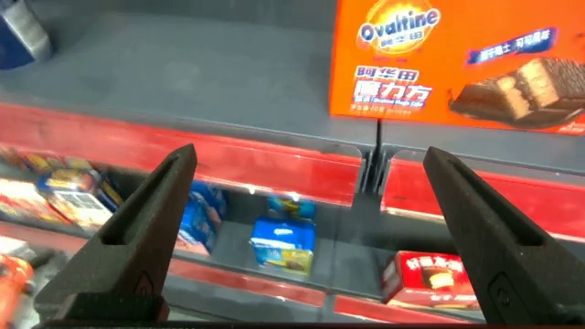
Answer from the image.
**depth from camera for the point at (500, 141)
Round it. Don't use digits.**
twenty-one centimetres

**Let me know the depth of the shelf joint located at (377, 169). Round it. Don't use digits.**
twenty-two centimetres

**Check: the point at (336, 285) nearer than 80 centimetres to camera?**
yes

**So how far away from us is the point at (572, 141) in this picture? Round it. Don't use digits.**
twenty-one centimetres

